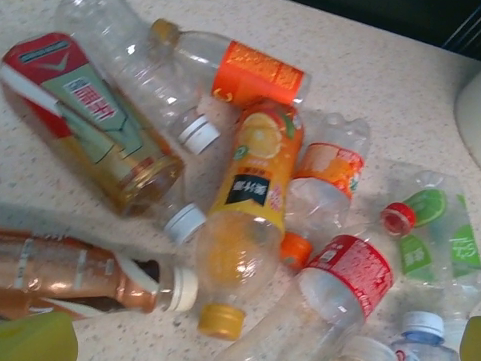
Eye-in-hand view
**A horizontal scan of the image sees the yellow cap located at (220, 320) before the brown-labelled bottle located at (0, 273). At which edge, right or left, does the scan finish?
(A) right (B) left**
B

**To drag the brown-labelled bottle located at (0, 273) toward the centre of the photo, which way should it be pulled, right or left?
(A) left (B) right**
B

